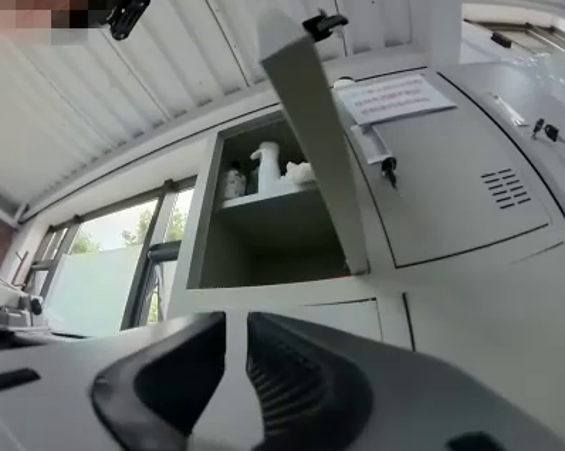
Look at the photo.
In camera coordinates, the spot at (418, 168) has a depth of 0.307 m.
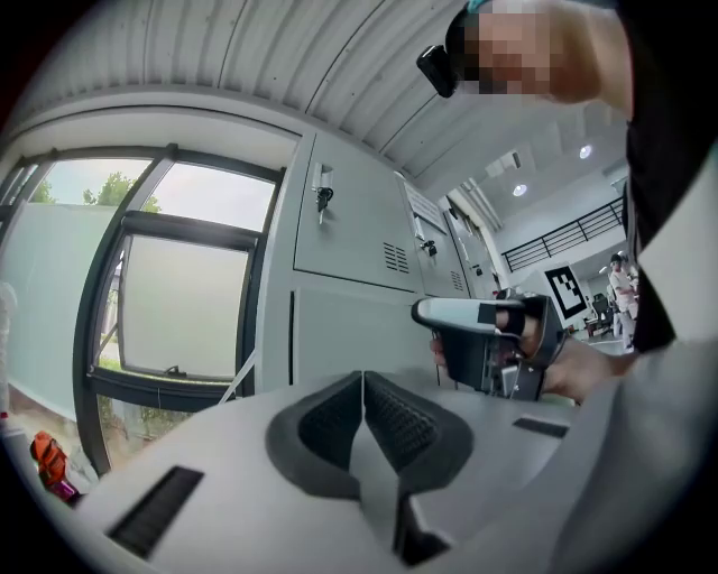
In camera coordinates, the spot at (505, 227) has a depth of 5.056 m.
